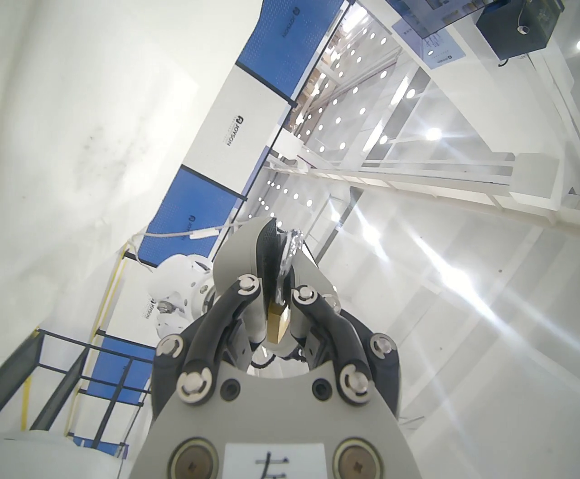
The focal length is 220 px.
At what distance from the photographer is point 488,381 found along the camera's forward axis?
2.973 m

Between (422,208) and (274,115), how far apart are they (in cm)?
381.9

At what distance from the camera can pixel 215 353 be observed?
0.070 metres

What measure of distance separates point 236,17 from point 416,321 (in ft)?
16.265

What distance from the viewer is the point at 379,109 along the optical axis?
6.047 metres

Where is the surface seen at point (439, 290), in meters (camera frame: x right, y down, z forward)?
(2.915, 0.925, 3.886)

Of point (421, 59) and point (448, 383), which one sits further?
point (448, 383)

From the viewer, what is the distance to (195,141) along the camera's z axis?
2709mm

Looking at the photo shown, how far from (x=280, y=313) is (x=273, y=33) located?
3.274 meters

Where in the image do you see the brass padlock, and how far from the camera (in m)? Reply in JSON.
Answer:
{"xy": [277, 324], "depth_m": 0.116}

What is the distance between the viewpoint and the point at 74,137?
145mm

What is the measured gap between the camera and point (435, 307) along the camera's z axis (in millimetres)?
3862

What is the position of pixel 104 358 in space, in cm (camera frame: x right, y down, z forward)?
(-279.6, 186.7, 323.8)

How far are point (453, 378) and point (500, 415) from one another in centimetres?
74.4

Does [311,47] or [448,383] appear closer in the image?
[311,47]

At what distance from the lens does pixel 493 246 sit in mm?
3399

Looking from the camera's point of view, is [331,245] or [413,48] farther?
[331,245]

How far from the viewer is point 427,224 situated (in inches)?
174.76
